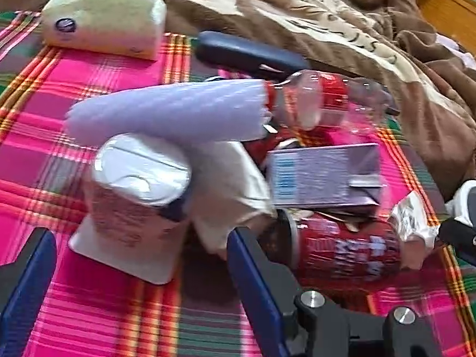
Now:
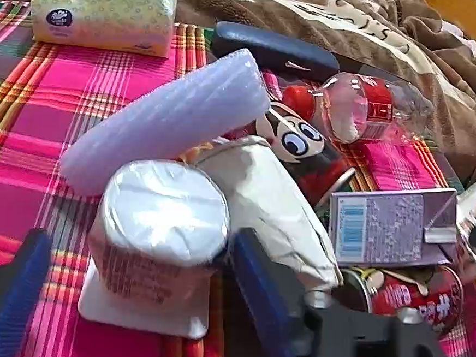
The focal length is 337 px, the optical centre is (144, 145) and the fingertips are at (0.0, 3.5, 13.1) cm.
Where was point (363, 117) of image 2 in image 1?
[319, 105]
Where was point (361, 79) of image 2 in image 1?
[319, 74]
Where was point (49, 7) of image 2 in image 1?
[56, 17]
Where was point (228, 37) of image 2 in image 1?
[210, 44]
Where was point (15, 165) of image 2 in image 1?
[25, 134]
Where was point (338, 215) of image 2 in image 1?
[274, 167]
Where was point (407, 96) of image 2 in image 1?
[366, 91]
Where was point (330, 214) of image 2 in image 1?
[268, 168]
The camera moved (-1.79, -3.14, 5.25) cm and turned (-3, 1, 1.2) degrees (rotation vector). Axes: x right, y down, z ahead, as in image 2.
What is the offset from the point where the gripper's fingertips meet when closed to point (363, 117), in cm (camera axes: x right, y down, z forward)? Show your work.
Same point in image 1: (319, 105)
Lens distortion: too large to triangulate
Depth by eye ≈ 22.1 cm
Right of the camera ≈ 17.1 cm
Down from the camera ≈ -2.2 cm
Offset = (right, down, depth) - fingertips = (17.1, -2.2, 22.1) - (0.0, 3.5, 13.1) = (17.1, -5.7, 9.0) cm
Between the fingers? no
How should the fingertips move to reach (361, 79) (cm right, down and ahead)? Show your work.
Same point in image 1: (319, 74)
Lens distortion: too large to triangulate
Depth by eye ≈ 22.5 cm
Right of the camera ≈ 17.4 cm
Down from the camera ≈ -5.3 cm
Offset = (right, down, depth) - fingertips = (17.4, -5.3, 22.5) - (0.0, 3.5, 13.1) = (17.4, -8.8, 9.4) cm
Between the fingers? no
